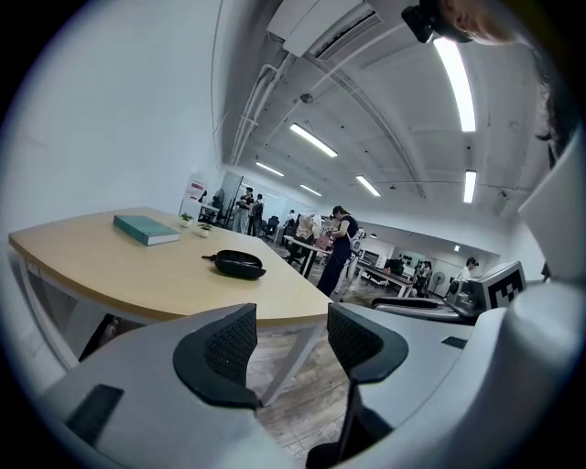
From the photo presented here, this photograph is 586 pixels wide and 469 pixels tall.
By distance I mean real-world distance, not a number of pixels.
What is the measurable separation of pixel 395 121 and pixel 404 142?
605mm

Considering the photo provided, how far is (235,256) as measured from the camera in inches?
19.83

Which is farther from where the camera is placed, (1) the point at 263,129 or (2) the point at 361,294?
(1) the point at 263,129

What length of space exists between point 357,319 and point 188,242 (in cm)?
67.7

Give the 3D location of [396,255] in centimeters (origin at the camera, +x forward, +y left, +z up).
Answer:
(486.7, -424.3, -83.5)

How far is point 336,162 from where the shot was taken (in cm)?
457.6

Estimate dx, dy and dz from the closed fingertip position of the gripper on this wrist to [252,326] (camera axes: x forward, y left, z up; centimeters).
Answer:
(-2.6, 3.6, -1.0)

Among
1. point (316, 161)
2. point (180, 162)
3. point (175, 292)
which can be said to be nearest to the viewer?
point (175, 292)

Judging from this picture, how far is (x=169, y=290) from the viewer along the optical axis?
22.2cm

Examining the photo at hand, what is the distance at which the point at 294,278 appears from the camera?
57.7cm

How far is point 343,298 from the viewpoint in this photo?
2558mm

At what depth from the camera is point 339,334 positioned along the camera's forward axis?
0.076 metres

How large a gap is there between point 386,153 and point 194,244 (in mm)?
4455

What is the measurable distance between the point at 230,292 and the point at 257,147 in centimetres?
621.2

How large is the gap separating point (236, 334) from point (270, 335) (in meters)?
1.330

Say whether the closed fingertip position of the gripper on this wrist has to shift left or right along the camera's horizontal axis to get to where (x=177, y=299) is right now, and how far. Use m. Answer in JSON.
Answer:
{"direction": "left", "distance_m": 0.238}

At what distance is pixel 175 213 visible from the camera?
1727 millimetres

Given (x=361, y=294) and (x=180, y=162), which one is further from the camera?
(x=361, y=294)

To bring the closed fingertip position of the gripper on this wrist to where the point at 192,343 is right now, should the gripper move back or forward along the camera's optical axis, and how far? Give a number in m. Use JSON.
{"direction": "back", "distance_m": 0.069}

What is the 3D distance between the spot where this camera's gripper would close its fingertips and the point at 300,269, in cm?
287.2

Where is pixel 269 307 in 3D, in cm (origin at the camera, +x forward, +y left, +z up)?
(32.0, 5.9, -18.2)

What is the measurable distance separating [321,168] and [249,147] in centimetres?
308.6

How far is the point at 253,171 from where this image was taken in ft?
17.038

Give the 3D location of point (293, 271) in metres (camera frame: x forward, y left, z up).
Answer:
(0.667, -0.001, -0.182)

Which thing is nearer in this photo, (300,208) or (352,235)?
(352,235)

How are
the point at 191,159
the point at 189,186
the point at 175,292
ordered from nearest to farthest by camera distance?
1. the point at 175,292
2. the point at 191,159
3. the point at 189,186

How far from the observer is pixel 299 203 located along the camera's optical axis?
18.782 feet
